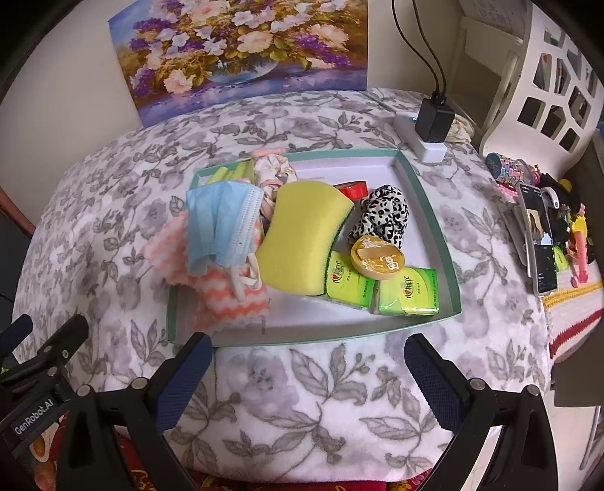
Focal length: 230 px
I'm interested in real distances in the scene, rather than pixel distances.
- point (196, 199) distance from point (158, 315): 14.7 centimetres.
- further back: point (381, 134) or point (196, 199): Point (381, 134).
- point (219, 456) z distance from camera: 16.3 centimetres.
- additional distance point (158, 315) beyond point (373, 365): 3.1 centimetres.
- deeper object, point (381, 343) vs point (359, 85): Point (359, 85).
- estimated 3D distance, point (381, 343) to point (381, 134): 33.4 centimetres.
